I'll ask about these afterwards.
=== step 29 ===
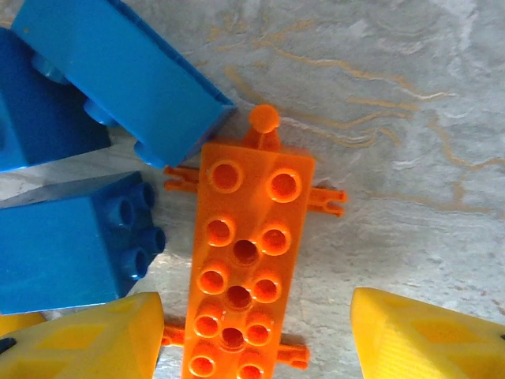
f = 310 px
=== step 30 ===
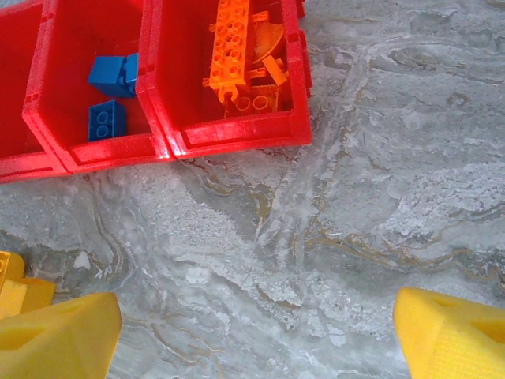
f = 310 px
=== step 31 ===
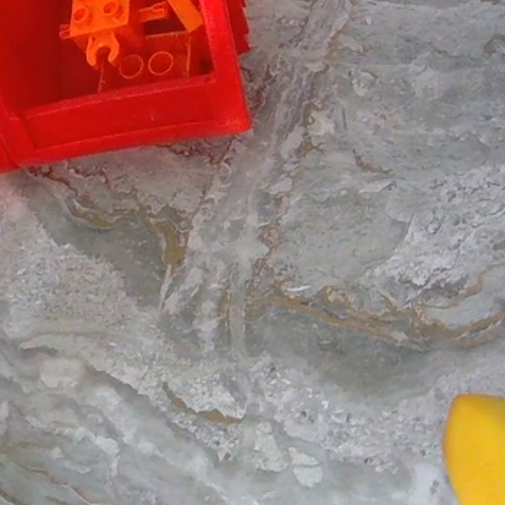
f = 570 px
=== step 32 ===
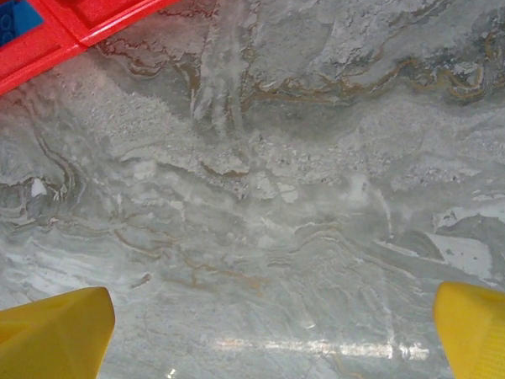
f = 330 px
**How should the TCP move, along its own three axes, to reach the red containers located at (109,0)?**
Left by 11.3 cm, then up by 8.7 cm, then forward by 19.0 cm.

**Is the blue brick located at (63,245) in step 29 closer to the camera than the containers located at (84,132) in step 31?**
Yes.

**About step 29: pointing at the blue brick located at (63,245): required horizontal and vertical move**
Left by 5.2 cm, then up by 2.3 cm.

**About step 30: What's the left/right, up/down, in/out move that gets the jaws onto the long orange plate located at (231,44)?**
Left by 1.9 cm, then up by 7.3 cm, then forward by 22.8 cm.

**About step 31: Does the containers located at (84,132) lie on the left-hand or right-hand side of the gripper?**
Left.

